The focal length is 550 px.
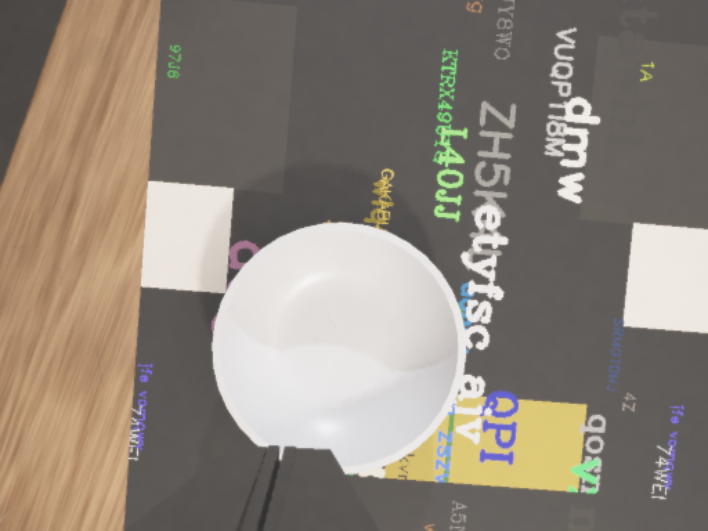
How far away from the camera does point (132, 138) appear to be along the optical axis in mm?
237

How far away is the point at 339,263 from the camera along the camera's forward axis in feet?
0.762

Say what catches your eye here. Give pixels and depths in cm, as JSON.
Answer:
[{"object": "bowl", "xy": [339, 345], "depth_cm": 23.8}]

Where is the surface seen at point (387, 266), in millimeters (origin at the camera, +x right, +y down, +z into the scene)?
(14, 0, 229)

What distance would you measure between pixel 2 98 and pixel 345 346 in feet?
3.686

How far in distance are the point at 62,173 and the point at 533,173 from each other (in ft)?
0.674

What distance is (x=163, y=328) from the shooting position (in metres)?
0.240

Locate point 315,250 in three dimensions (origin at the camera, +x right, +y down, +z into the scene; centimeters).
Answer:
(-1.6, -0.6, 22.6)

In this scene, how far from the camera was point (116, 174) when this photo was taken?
23.8 cm

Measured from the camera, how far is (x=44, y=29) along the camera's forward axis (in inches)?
41.54

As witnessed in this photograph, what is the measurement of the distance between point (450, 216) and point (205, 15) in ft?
0.448

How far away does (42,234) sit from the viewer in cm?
23.8

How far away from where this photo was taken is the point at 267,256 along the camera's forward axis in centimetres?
21.4

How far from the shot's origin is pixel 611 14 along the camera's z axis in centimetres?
23.8

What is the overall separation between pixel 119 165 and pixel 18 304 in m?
0.076
